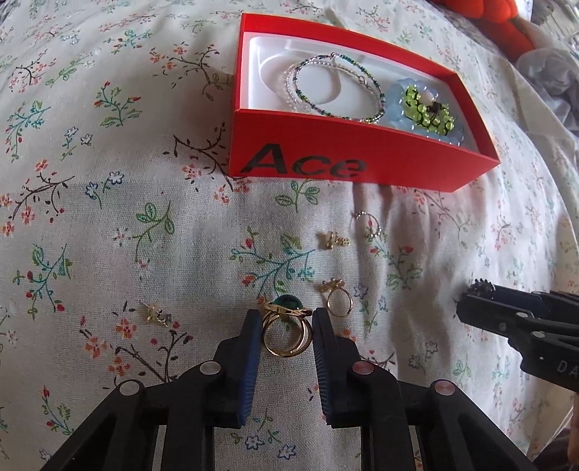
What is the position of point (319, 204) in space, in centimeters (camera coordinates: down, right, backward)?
(-2.3, 1.7, -15.4)

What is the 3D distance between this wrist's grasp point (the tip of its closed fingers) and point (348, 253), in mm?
51

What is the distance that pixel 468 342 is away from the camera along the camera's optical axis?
14.7cm

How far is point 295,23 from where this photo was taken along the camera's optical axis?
0.125m

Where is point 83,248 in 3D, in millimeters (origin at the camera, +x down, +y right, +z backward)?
(2, -106, -105)

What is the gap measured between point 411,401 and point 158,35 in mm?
285

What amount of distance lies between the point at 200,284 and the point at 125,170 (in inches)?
3.01

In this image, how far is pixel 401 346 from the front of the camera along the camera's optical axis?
0.475 feet

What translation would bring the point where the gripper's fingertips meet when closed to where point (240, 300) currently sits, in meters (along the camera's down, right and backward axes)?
(-0.006, -0.024, 0.003)

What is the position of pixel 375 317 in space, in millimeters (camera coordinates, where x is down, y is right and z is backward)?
(43, 50, -147)

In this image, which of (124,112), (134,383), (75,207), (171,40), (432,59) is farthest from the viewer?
(432,59)

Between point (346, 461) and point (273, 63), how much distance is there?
237 millimetres

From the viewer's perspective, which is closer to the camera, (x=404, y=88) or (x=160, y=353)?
(x=160, y=353)

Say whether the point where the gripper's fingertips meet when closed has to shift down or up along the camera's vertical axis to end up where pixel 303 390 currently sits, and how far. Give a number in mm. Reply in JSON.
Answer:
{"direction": "down", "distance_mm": 40}

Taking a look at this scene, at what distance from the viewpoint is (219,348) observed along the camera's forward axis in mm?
90

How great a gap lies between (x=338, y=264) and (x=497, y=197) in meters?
0.202

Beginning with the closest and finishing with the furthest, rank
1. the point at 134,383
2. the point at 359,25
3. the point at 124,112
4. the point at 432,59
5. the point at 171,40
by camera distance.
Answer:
the point at 134,383
the point at 124,112
the point at 171,40
the point at 359,25
the point at 432,59

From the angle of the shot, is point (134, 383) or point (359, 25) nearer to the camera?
point (134, 383)

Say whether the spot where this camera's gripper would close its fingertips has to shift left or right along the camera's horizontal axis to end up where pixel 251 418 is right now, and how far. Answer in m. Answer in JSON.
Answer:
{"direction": "left", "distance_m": 0.018}

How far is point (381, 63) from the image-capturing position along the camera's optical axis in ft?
0.494

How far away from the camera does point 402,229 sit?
168mm

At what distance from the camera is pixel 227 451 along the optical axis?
0.096 metres

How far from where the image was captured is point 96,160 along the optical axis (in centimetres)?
11.6

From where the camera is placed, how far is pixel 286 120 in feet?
0.340

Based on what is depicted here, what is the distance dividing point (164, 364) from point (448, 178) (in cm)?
21.3

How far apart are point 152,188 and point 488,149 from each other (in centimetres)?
22.3

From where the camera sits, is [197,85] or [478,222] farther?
[478,222]
